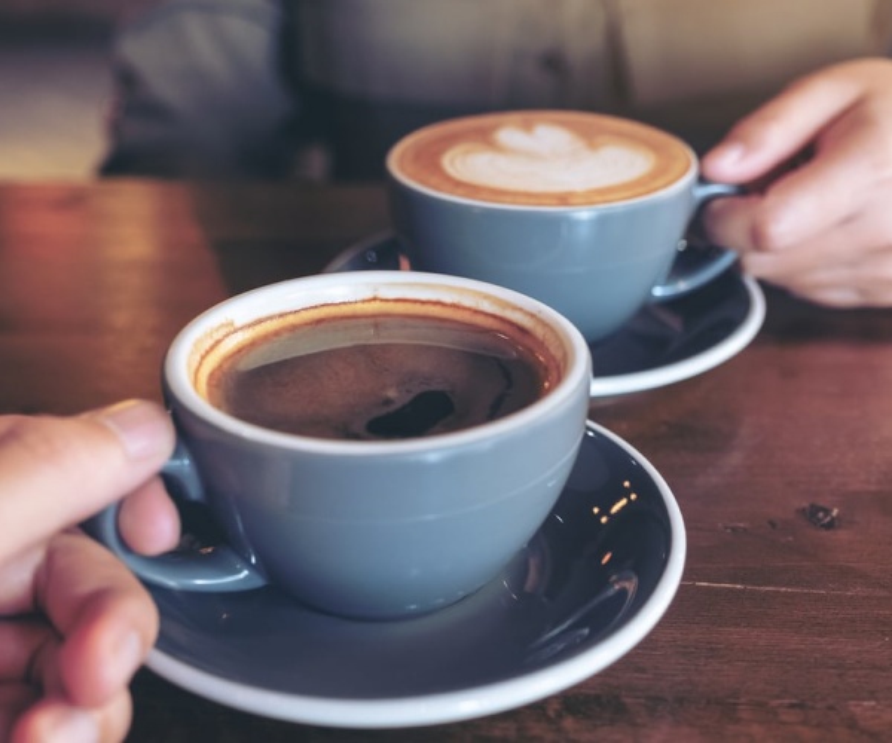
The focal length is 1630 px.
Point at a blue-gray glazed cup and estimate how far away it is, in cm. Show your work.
Pixel: (366, 486)
Opposite edges: (89, 526), (585, 424)
Apparent span = sqrt((585 - 89)^2 + (526 - 424)^2) = 506 px
Physical span: about 11.0 cm
Distance = focal length * physical span / apparent span = 1630 * 11.0 / 506 = 35.4 cm
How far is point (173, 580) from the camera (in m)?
0.371
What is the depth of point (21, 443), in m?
0.342
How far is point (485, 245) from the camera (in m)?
0.492
